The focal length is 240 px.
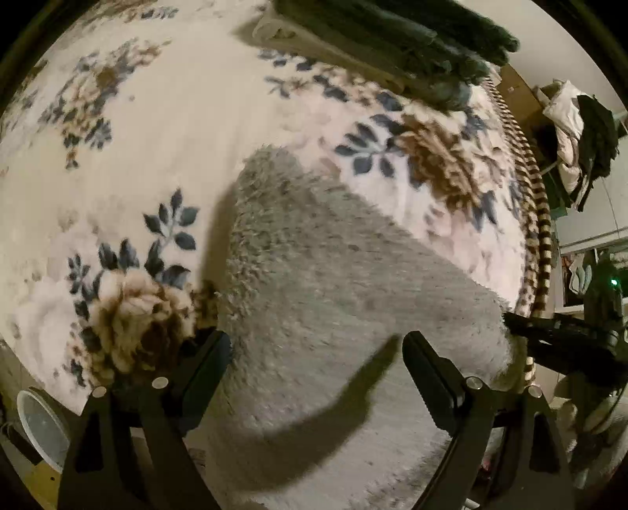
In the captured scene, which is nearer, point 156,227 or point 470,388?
point 470,388

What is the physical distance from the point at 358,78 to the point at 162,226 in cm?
29.0

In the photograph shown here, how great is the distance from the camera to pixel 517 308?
0.925 feet

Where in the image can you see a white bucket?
[39,427]

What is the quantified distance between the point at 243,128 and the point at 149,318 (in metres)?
0.184

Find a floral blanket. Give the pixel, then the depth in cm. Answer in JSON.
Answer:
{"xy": [165, 130], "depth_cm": 15.7}

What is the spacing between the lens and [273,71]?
0.202 m

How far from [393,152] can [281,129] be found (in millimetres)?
122

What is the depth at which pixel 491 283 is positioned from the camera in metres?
0.259

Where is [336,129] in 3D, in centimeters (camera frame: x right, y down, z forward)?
(2.1, -13.6, 21.2)

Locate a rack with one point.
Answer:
[580, 130]

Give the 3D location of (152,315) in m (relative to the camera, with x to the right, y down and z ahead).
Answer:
(-0.138, 0.042, 0.165)

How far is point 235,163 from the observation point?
17.5 cm

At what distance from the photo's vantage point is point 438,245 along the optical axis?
23.1 centimetres

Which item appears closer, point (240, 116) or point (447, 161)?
point (240, 116)

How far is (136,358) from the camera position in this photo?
0.503ft

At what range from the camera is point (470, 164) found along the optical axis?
0.917ft

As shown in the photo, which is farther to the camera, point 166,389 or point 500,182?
point 500,182

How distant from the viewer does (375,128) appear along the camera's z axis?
0.753ft

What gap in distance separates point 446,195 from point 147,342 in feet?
1.132
